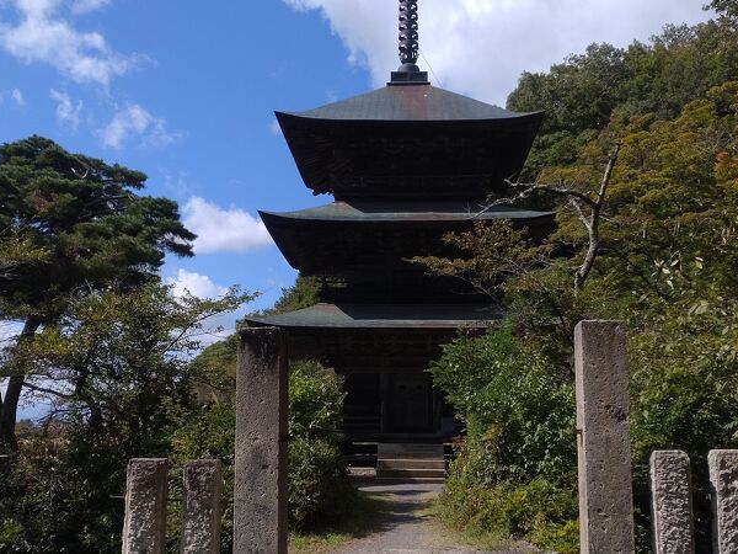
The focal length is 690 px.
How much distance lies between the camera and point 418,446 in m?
13.8

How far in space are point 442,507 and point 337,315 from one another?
221 inches

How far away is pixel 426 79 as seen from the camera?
1795cm

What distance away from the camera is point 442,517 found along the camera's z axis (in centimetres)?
920

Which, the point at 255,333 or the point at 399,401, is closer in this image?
the point at 255,333

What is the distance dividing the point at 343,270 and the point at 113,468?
293 inches

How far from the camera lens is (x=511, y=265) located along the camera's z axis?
35.7 ft

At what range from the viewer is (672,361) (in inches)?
306

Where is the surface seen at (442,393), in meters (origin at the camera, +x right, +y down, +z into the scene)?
(1.54, 2.45, 14.56)

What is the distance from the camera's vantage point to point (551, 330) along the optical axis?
31.4 ft

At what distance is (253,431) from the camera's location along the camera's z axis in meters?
5.43

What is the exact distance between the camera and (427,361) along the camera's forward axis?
47.9 feet

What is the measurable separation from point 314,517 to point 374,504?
175 cm

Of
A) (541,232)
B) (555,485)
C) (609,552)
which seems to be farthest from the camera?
(541,232)

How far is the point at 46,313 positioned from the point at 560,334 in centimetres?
1209

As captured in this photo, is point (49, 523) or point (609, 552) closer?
point (609, 552)

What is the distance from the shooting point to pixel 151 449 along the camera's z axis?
899 cm

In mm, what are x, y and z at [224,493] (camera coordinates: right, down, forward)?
(-1692, 2528, 8138)

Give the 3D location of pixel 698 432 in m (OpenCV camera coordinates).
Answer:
(3.63, 1.72, 7.58)

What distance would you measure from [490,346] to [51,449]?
6180 mm

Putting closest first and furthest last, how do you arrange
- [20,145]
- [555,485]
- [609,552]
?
[609,552] < [555,485] < [20,145]

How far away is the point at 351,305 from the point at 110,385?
21.5 feet

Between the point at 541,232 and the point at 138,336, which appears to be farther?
the point at 541,232
